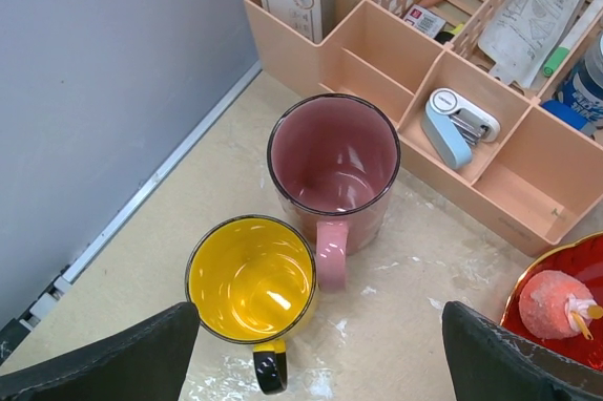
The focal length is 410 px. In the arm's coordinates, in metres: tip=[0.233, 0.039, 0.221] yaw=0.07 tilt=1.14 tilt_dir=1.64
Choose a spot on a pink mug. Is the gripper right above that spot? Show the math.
Pink mug: pixel (334, 154)
Spot straight below the gripper: (329, 346)
Error right in the image ~ 0.005 m
Error up in the image ~ 0.151 m
Image right, in the arm's axes = (cos(yaw), sin(yaw)) = (cos(0.07), sin(0.07)) = (0.998, 0.070)
Image up, in the arm's axes = (-sin(yaw), cos(yaw)) = (-0.070, 0.998)
Move = error right * image right + error up * image up = 0.005 * (0.998, 0.070) + 0.151 * (-0.070, 0.998) = (-0.006, 0.151) m
Target = tip + move = (0.233, 0.039) + (-0.006, 0.151) = (0.227, 0.190) m
Length of the move = sqrt((-0.006)**2 + 0.151**2) = 0.151 m
Lined up (within 0.02 m)? 0.151 >= 0.02, so no
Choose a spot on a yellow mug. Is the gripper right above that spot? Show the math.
Yellow mug: pixel (250, 281)
Spot straight below the gripper: (329, 346)
Error right in the image ~ -0.067 m
Error up in the image ~ 0.053 m
Image right, in the arm's axes = (cos(yaw), sin(yaw)) = (cos(0.07), sin(0.07)) = (0.998, 0.070)
Image up, in the arm's axes = (-sin(yaw), cos(yaw)) = (-0.070, 0.998)
Move = error right * image right + error up * image up = -0.067 * (0.998, 0.070) + 0.053 * (-0.070, 0.998) = (-0.071, 0.048) m
Target = tip + move = (0.233, 0.039) + (-0.071, 0.048) = (0.162, 0.087) m
Length of the move = sqrt((-0.071)**2 + 0.048**2) = 0.086 m
Lined up (within 0.02 m)? 0.086 >= 0.02, so no
